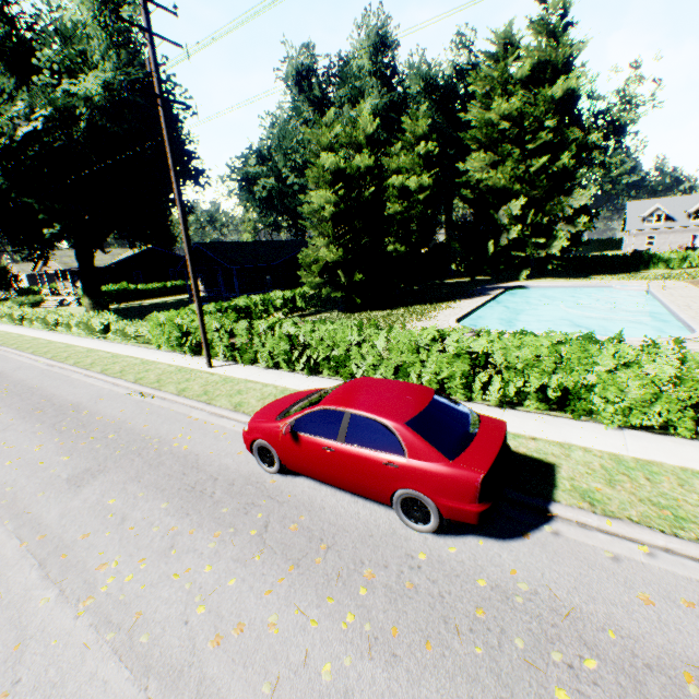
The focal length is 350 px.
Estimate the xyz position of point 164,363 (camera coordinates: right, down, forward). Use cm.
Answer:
(-763, 56, 1441)

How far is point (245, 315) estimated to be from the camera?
20.3m

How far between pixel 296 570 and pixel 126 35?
36.3 m

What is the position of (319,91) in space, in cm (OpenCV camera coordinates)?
(-316, -2721, 3681)

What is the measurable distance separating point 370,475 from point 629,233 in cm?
6636

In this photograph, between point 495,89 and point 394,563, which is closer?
point 394,563

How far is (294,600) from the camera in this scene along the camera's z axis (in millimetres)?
4156

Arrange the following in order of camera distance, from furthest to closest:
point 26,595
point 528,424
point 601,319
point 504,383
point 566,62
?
point 566,62 > point 601,319 > point 504,383 > point 528,424 > point 26,595

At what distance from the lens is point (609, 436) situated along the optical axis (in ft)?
22.7

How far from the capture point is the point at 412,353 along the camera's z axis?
30.7ft

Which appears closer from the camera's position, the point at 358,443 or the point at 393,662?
the point at 393,662

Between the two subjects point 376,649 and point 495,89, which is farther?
point 495,89

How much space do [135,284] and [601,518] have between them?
5406 cm

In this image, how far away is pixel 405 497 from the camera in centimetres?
500

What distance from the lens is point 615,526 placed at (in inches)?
188

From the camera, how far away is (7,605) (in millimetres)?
4344

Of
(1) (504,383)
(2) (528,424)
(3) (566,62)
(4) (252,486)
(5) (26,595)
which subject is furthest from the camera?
(3) (566,62)

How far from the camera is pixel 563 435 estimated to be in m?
7.08

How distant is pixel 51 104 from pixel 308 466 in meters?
27.5

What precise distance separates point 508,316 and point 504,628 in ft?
97.0

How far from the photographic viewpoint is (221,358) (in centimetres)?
1388

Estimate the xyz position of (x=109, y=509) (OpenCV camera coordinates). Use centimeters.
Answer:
(-409, 273, 596)

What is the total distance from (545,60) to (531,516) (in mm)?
41927
